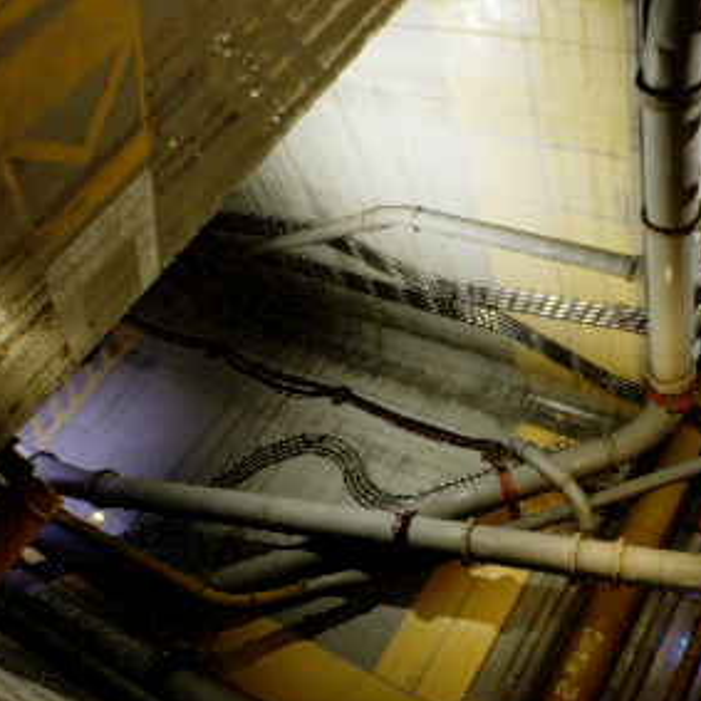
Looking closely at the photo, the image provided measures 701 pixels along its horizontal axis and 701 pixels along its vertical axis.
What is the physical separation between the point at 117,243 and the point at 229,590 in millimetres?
9117

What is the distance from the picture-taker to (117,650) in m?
10.6

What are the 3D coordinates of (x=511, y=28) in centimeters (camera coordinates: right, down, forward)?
(160, -307, 800)

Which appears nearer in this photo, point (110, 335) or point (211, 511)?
point (211, 511)

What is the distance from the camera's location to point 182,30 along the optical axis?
8.50 ft

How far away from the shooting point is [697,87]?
671cm

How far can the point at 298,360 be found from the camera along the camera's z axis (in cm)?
1477

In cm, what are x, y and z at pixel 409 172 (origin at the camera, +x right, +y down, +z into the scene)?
(82, -223, 1052)

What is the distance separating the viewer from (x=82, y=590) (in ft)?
42.7

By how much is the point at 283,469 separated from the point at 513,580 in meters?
4.44

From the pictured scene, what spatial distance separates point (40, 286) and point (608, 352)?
30.5 feet

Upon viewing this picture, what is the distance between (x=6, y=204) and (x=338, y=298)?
12.0 m

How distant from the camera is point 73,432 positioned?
1542cm

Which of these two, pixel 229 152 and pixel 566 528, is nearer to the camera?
pixel 229 152

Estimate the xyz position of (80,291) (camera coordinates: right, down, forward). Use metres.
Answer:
(-0.95, -0.19, 3.07)

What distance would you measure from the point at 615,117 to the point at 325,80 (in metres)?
4.83

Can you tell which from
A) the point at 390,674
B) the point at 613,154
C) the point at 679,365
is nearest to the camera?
the point at 613,154

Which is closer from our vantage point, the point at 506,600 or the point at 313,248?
the point at 506,600

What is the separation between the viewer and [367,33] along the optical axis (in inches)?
169

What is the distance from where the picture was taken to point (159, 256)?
3.57m

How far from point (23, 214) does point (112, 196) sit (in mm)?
461

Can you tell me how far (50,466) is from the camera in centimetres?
1325

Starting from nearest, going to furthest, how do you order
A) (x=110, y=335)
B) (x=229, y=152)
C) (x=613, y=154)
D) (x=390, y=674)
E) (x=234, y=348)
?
(x=229, y=152) < (x=613, y=154) < (x=390, y=674) < (x=234, y=348) < (x=110, y=335)
